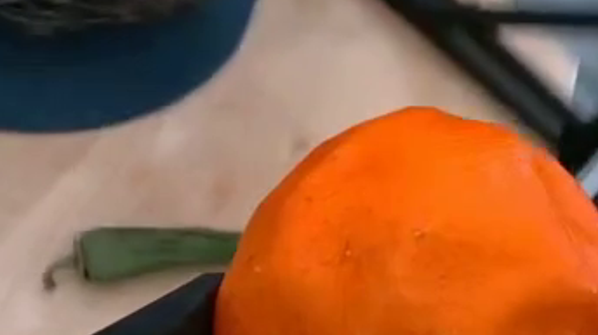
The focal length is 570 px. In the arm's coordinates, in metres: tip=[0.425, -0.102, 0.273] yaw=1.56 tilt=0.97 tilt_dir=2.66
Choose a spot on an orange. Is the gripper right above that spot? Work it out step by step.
Orange: at (421, 309)
Where the gripper would land: (407, 299)
Error right in the image ≈ -0.020 m (as if seen from straight overhead; perspective puts the point's pixel right of the landing spot)
Error up in the image ≈ -0.013 m
Image right, in the arm's axes = (cos(yaw), sin(yaw)) = (cos(1.56), sin(1.56)) = (0.011, 1.000)
Image up, in the arm's axes = (-sin(yaw), cos(yaw)) = (-1.000, 0.011)
Move = error right × image right + error up × image up = -0.020 × (0.011, 1.000) + (-0.013) × (-1.000, 0.011) = (0.013, -0.020) m
New position = tip + move = (0.425, -0.102) + (0.013, -0.020) = (0.438, -0.122) m
Distance to move = √(0.013² + (-0.020)²) = 0.024 m
Lined up (within 0.02 m)? 0.024 ≥ 0.02, so no
